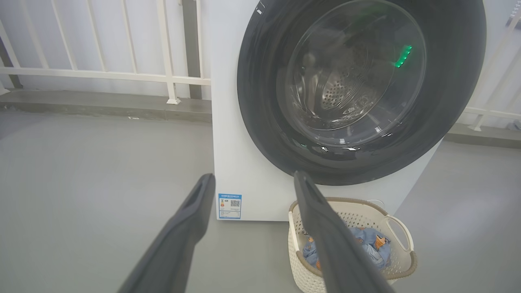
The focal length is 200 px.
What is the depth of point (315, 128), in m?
0.515
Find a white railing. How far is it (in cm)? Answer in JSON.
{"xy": [102, 73], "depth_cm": 121.9}
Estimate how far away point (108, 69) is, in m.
1.227
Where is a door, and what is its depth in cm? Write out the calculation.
Location: (264, 122)
Edge pixels: (237, 92), (471, 92)
Apparent size = 471 - 237 = 234 px
Actual size ≈ 48.5 cm
Distance = focal length · actual size / apparent size = 200 · 48.5 / 234 = 41.5 cm
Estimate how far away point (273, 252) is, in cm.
59.3
